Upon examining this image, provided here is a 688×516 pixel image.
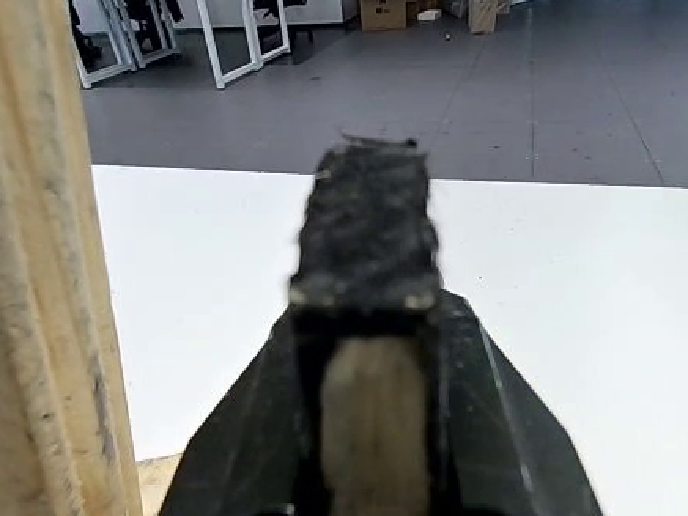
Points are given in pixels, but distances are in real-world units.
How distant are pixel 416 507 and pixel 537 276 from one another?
182 mm

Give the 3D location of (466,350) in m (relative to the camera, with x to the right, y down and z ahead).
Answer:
(0.019, 0.014, 0.071)

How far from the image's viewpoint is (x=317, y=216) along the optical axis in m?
0.067

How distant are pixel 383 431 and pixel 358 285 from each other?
18 mm

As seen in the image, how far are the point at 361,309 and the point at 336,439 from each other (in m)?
0.017

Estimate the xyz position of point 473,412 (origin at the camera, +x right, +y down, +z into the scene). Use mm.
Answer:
(17, 21, 63)

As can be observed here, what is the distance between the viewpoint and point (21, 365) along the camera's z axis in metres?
0.065

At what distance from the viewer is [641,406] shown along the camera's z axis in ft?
0.527

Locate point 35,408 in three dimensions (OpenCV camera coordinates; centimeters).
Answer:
(-4.1, 2.0, 6.7)

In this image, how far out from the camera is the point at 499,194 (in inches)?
11.00

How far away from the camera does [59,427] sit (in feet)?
0.231

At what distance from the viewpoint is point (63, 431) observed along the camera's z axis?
0.071 m

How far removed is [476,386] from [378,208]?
2.9 cm

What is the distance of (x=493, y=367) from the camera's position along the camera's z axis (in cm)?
6.9

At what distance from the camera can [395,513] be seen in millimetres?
61

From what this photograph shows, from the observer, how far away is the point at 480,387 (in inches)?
2.59
